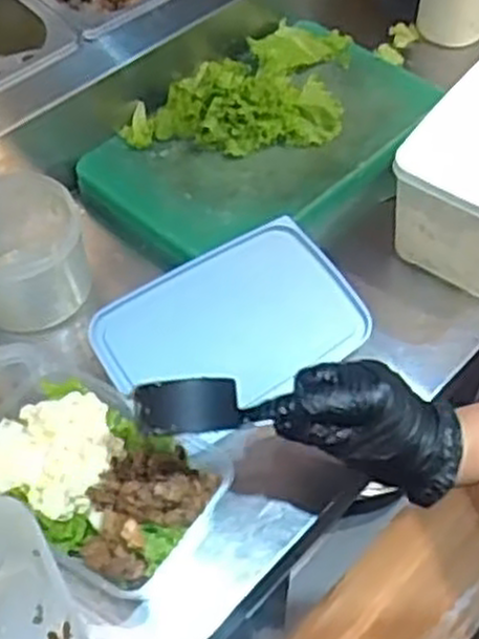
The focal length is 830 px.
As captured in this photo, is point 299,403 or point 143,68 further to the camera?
point 143,68

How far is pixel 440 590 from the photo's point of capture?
1342 mm

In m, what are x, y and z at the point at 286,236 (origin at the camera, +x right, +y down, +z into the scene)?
(0.041, -0.071, 0.713)

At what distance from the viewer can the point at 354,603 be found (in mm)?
1314

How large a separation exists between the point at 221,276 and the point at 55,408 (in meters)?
0.18

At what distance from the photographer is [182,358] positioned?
2.166 ft

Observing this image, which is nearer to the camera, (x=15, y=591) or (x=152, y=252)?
(x=15, y=591)

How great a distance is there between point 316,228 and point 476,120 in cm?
16.7

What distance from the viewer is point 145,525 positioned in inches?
21.29

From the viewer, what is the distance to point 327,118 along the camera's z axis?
80.4 cm

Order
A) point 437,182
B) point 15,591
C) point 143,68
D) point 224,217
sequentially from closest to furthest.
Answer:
1. point 15,591
2. point 437,182
3. point 224,217
4. point 143,68

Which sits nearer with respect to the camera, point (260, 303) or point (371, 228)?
point (260, 303)

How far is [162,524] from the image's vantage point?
0.54 m

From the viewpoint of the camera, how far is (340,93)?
83.7cm

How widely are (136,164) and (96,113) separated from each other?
0.07 metres

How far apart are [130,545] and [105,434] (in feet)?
0.26

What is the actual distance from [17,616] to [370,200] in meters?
0.49

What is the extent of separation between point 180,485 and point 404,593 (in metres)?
0.92

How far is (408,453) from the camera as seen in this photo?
0.51 m

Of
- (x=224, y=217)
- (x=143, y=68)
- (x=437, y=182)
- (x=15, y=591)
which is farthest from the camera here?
(x=143, y=68)

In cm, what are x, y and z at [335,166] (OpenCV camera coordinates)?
(9.2, -14.5, 78.5)

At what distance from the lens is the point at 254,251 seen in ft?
2.31

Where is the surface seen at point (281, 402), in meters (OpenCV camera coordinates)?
(0.026, 0.051, 0.514)
